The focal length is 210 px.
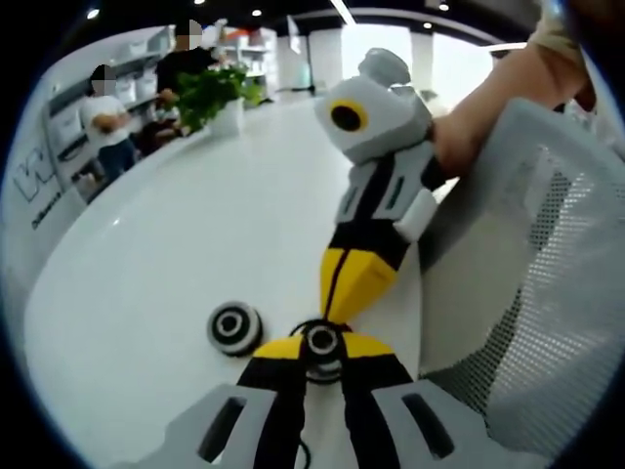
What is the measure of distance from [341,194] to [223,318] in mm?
210

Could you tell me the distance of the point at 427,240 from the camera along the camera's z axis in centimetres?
21.2

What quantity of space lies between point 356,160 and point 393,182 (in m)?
0.053

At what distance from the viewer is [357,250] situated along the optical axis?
0.122 meters

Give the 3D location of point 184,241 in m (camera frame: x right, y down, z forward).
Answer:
(-0.179, 0.001, 0.234)

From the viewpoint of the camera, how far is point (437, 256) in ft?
0.648

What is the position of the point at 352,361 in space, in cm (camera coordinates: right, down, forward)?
(1.4, 5.2, 7.9)

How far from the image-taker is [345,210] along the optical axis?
6.20 inches

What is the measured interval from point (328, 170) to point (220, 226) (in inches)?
7.65

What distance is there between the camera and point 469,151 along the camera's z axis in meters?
0.136

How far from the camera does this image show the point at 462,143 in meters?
0.133

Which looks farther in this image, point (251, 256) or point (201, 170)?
point (201, 170)

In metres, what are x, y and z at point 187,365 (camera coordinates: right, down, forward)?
(-0.109, 0.103, 0.123)

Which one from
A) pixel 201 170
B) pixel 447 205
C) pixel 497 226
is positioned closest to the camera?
pixel 497 226

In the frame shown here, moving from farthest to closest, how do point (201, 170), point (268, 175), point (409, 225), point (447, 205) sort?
point (201, 170)
point (268, 175)
point (447, 205)
point (409, 225)

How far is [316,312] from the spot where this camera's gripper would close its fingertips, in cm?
4.3

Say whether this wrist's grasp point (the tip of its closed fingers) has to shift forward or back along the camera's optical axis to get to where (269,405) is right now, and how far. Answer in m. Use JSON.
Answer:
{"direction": "back", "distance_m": 0.067}

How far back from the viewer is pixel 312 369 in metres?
0.115

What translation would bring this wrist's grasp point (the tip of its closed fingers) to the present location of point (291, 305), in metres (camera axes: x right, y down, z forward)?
(-0.026, -0.006, 0.048)

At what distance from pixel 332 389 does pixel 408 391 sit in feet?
0.271

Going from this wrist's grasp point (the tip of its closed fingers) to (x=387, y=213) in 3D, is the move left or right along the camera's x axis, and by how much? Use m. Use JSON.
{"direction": "right", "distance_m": 0.036}

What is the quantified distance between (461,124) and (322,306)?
19.1cm

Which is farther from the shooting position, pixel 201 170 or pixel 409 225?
pixel 201 170

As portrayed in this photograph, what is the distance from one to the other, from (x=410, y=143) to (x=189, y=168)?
532 millimetres

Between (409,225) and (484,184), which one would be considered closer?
(409,225)

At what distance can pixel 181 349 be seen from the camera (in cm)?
13.3

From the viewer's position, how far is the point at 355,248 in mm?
126
